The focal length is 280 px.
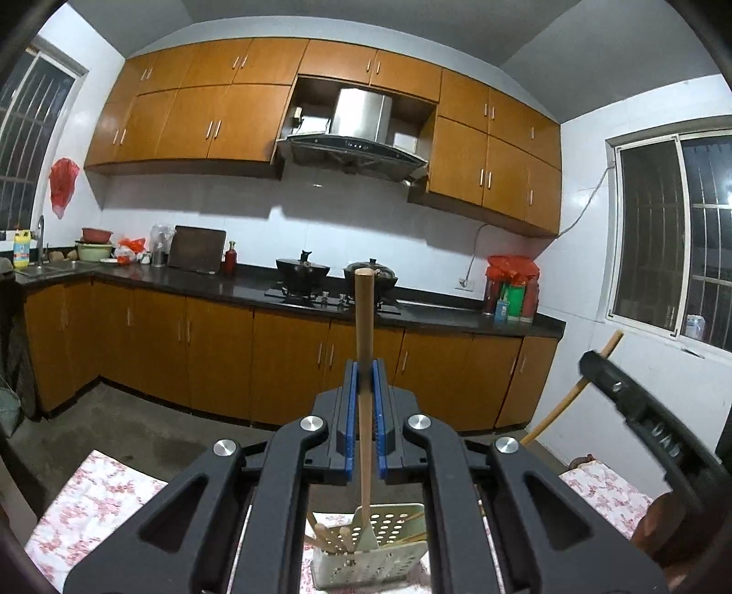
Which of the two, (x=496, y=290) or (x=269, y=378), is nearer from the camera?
(x=269, y=378)

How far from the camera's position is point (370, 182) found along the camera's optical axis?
1.85 metres

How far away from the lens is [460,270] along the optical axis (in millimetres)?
2038

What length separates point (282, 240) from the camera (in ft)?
5.94

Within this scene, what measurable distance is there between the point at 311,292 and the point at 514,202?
1.44 meters

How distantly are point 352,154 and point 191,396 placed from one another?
1.64m

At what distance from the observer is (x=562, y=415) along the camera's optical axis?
143.9 cm

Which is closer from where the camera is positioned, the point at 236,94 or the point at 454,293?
the point at 236,94

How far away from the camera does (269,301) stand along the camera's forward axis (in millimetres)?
1309

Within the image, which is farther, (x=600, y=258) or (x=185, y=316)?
(x=600, y=258)

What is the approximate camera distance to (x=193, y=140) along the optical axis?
1.27 meters

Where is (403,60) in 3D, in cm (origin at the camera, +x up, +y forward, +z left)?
(157.0, 137.0, -25.2)

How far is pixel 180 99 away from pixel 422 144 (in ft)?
5.51

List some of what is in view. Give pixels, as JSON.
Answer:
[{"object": "chopstick", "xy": [364, 346]}]

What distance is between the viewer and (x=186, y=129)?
1249 mm

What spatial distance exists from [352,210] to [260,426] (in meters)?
1.50

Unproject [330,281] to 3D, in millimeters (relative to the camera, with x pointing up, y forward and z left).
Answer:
(100, 1875, 234)

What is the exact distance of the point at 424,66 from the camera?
1.40 metres
